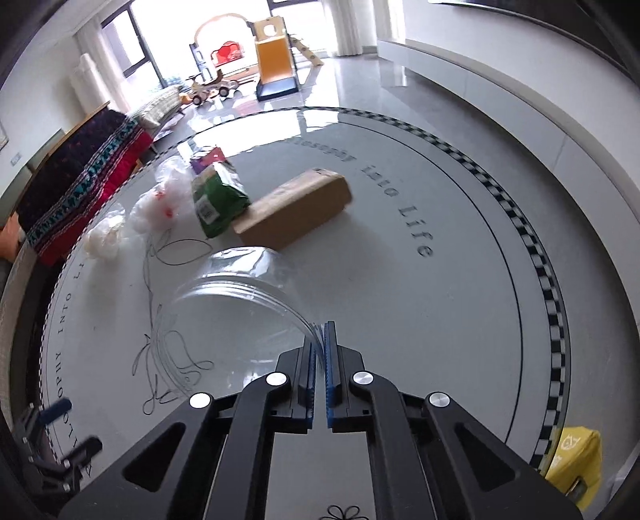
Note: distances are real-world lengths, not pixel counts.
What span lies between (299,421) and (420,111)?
1.603 metres

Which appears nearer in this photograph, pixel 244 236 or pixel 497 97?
pixel 244 236

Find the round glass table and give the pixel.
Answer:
(460,280)

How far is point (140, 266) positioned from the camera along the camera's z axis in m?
0.237

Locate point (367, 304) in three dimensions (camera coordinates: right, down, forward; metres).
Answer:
(0.033, 0.024, 0.171)

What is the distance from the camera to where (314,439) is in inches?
5.05

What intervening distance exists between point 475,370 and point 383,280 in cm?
9.5

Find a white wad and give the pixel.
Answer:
(102, 238)

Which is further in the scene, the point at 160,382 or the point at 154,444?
the point at 160,382

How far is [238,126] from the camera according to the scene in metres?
0.381

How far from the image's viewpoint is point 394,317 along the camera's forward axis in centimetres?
16.3

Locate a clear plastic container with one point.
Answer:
(236, 296)

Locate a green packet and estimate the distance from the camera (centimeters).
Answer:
(218, 200), 20.1 centimeters

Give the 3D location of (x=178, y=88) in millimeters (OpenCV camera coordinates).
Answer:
(-1442, -1837, 1648)

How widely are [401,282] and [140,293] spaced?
0.853ft

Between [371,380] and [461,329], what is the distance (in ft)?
0.355

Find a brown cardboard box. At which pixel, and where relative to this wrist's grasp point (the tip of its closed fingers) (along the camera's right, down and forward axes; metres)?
(292,212), offset (-0.024, -0.084, 0.068)

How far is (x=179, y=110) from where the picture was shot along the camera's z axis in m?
1.861

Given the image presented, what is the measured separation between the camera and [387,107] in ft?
4.016

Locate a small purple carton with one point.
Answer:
(206, 160)

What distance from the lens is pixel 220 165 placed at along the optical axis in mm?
229

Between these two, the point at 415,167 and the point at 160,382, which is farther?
the point at 415,167

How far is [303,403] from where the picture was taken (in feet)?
0.234
